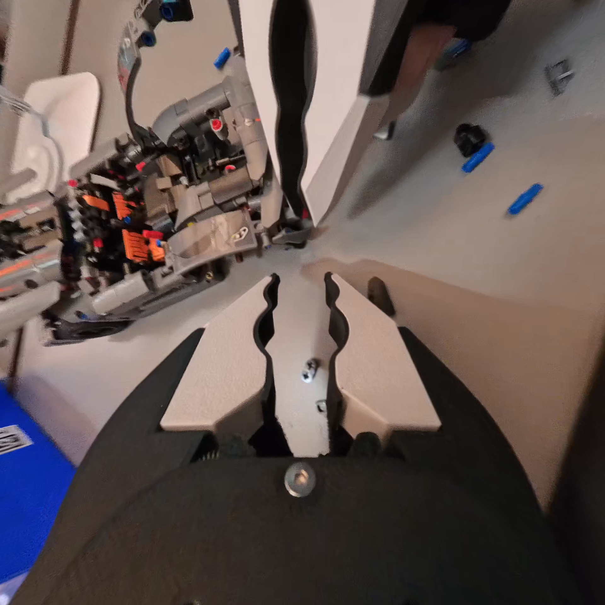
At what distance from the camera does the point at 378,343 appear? 8.7cm.
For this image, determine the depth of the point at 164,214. 16.3cm.
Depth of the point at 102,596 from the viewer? 3.7cm.
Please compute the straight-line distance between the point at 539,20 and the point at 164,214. 22.4cm.
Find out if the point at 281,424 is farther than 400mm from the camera No.
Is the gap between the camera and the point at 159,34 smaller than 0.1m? No.
